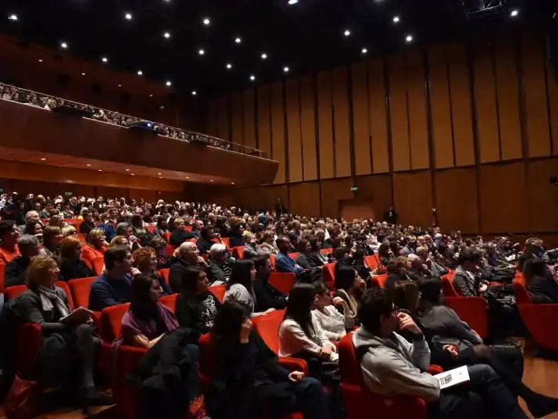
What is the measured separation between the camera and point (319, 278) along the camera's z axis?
11.3 ft

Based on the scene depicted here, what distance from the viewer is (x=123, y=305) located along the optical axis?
2.48 meters

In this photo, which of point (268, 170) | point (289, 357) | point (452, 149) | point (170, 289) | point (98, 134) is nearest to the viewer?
point (289, 357)

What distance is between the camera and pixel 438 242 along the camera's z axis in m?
8.16

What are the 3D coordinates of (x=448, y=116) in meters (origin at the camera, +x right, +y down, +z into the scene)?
(4.83, -2.63, 12.26)

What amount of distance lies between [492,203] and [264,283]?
10.4 m

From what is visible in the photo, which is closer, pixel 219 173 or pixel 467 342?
pixel 467 342

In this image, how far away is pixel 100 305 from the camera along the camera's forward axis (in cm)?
268

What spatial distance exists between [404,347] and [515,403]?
1.74 feet

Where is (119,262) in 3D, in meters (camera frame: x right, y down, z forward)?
(-1.04, 0.35, 2.79)

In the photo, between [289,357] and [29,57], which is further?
[29,57]

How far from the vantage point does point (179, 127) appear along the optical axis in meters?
16.1

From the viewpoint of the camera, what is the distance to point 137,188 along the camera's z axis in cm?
1469

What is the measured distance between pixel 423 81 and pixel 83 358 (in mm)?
12497

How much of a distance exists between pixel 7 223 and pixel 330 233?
217 inches

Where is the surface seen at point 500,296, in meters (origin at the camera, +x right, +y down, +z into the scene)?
(2.03, 0.80, 3.96)

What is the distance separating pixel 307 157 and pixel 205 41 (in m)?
5.05

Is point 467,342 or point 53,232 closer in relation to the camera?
point 467,342

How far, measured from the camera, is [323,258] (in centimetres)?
573

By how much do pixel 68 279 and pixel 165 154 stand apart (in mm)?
9169

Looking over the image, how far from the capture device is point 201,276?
2420mm

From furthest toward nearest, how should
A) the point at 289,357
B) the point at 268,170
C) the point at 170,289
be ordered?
the point at 268,170, the point at 170,289, the point at 289,357

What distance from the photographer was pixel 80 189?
13.2 metres
